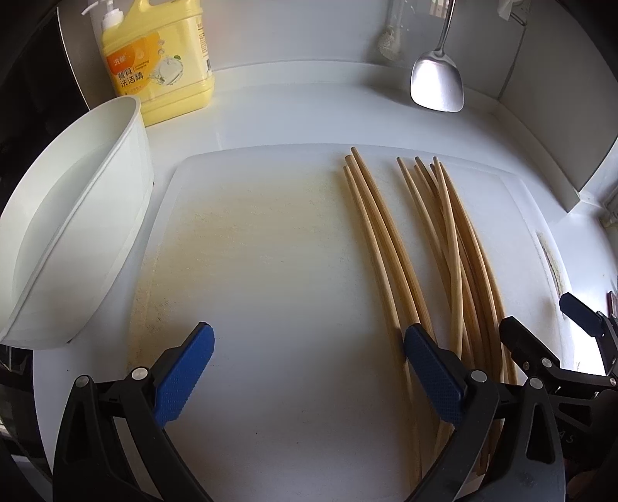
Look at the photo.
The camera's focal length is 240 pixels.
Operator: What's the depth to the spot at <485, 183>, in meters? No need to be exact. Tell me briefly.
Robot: The spot at <485, 183> is at a depth of 0.18 meters.
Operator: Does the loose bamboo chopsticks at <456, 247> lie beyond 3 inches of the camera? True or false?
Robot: true
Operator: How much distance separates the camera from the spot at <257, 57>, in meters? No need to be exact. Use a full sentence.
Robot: Looking through the camera, the spot at <257, 57> is about 0.26 meters away.
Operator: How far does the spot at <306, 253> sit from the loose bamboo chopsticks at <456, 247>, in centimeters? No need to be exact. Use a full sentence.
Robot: The straight-line distance between the loose bamboo chopsticks at <456, 247> and the spot at <306, 253> is 10 centimeters.
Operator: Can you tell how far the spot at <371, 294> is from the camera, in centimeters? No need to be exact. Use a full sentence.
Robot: From where the picture was taken, the spot at <371, 294> is about 13 centimeters away.
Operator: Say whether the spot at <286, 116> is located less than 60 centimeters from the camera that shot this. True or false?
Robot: true
